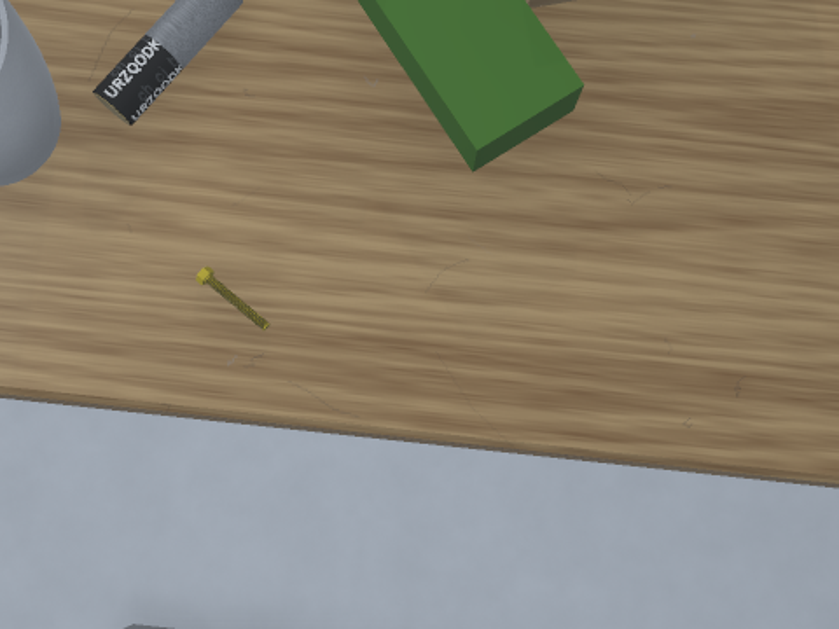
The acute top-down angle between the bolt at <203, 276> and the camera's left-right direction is 40 degrees.
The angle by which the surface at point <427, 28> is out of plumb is 90 degrees.
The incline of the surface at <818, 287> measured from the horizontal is 0 degrees.
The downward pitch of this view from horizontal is 80 degrees.
